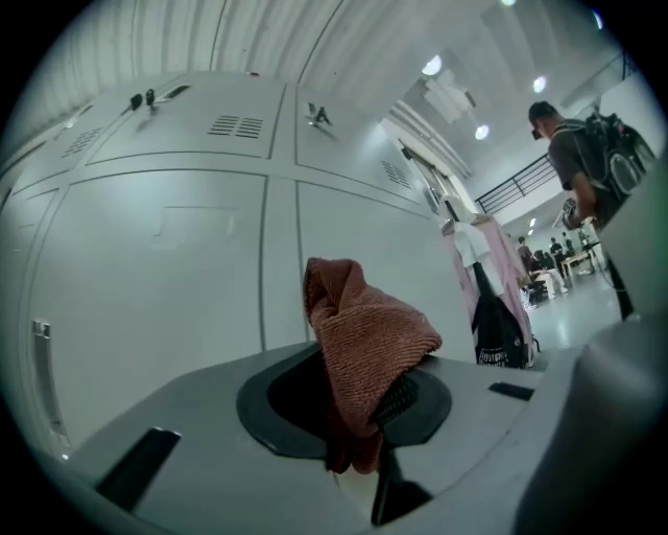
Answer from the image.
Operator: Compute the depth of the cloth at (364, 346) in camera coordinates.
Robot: About 7.4 centimetres
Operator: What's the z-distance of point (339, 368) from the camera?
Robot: About 7.3 centimetres
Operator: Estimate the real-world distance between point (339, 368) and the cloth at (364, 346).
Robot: About 1.7 centimetres
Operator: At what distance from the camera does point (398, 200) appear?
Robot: About 23.9 centimetres
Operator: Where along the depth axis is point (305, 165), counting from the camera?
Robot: About 16.4 centimetres
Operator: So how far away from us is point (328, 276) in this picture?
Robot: About 10.3 centimetres
